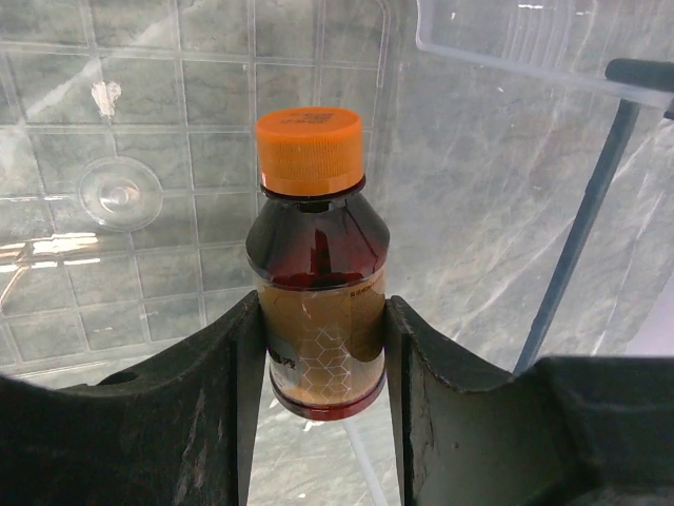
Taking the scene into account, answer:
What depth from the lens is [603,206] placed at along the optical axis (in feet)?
0.748

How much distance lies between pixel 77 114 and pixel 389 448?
255mm

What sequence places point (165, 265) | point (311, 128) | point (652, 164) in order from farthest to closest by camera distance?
1. point (652, 164)
2. point (165, 265)
3. point (311, 128)

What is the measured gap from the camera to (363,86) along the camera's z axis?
147 millimetres

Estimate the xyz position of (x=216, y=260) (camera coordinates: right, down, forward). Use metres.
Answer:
(-0.050, 0.004, 0.161)

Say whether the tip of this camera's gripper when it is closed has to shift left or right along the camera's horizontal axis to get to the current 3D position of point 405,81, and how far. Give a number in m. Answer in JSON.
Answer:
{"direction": "right", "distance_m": 0.026}

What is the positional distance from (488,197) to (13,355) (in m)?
0.205

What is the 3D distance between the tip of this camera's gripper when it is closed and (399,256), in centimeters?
5.4

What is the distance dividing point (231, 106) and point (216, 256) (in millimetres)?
57

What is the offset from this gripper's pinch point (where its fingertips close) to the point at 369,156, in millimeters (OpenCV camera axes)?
(13, -53, 13)

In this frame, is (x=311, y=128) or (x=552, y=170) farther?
(x=552, y=170)

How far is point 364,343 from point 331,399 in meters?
0.023

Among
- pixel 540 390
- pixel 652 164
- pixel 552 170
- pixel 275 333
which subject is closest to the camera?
pixel 540 390

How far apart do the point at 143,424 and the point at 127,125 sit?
103 millimetres

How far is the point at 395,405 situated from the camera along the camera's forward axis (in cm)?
12.2

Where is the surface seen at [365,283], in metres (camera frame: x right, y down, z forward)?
(0.006, 0.009, 0.117)

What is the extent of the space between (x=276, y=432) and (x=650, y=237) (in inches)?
10.13

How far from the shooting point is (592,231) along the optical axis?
235 mm

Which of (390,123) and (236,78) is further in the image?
(390,123)

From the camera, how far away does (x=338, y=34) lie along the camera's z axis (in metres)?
0.136

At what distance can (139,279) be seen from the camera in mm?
154

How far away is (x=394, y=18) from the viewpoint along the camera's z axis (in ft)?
0.457

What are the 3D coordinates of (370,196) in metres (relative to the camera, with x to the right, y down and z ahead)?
(0.010, -0.022, 0.172)

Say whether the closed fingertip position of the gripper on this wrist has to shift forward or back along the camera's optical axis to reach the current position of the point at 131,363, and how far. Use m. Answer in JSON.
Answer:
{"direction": "forward", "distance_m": 0.021}

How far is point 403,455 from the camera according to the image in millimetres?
105

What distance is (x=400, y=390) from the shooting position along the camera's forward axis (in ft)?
0.358
